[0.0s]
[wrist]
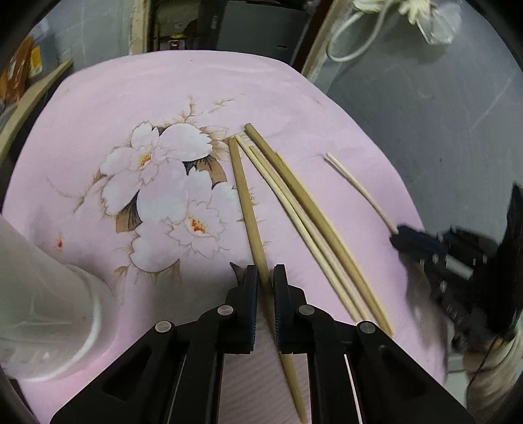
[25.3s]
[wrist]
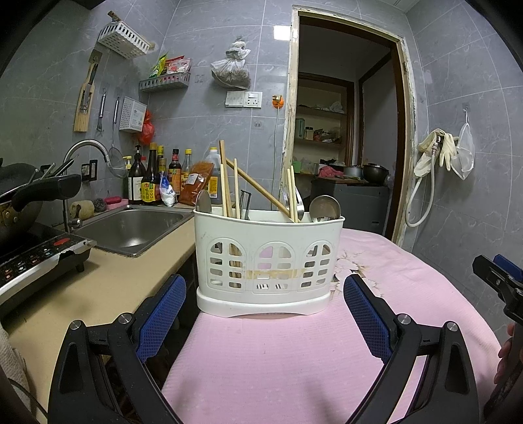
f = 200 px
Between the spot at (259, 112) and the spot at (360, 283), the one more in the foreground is the spot at (360, 283).
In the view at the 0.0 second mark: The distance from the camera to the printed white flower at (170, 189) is 0.131 m.
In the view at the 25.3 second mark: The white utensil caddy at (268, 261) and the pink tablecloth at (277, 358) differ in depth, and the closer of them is the pink tablecloth.
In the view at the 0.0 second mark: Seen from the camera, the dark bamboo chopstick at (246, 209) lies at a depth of 0.143 m.
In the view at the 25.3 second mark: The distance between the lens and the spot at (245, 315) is 0.235 m.
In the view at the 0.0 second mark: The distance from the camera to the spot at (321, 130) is 0.214 m.
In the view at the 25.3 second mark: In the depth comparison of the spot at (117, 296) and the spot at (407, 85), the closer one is the spot at (117, 296).
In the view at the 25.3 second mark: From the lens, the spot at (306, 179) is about 2.206 m away.
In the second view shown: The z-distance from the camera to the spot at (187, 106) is 0.842 m.
